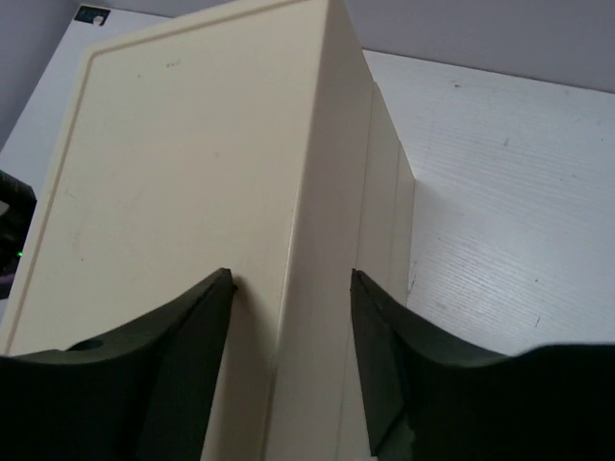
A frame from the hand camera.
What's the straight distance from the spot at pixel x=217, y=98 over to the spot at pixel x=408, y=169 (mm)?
221 millimetres or so.
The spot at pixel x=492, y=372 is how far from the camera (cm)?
The depth is 4.3 centimetres.
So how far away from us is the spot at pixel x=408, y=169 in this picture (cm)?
34.7 centimetres, roughly.
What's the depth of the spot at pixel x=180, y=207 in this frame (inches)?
Close to 6.6 inches.
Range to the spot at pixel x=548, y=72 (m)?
Its depth is about 0.337 metres.
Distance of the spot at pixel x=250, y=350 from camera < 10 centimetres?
nope
